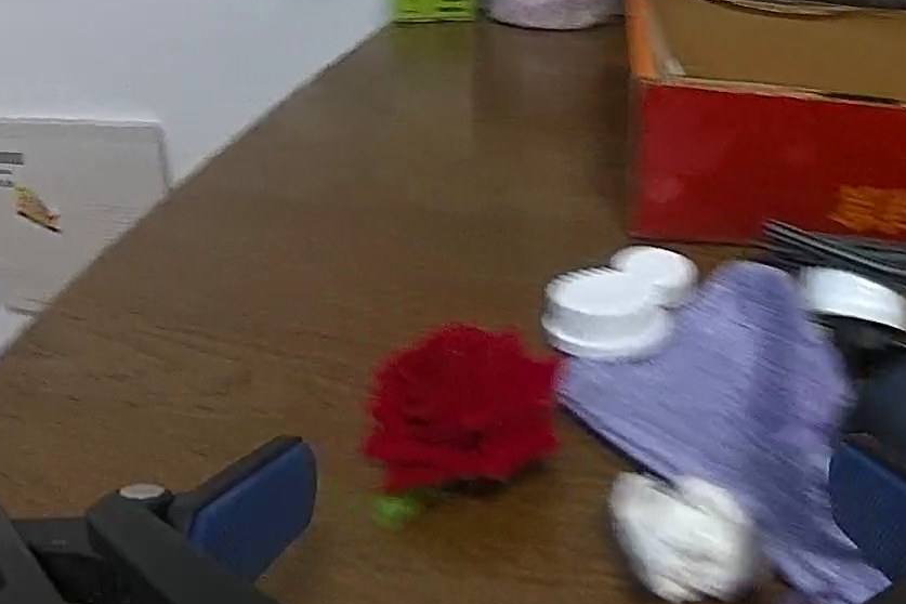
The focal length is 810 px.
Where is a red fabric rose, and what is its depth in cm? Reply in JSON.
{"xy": [462, 423], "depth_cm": 20.7}
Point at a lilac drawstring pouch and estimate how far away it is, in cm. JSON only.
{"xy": [722, 396], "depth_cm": 25.4}
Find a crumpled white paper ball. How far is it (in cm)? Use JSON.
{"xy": [684, 537], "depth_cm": 17.6}
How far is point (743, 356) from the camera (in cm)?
26.9
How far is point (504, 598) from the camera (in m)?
0.189
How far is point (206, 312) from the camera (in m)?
0.294
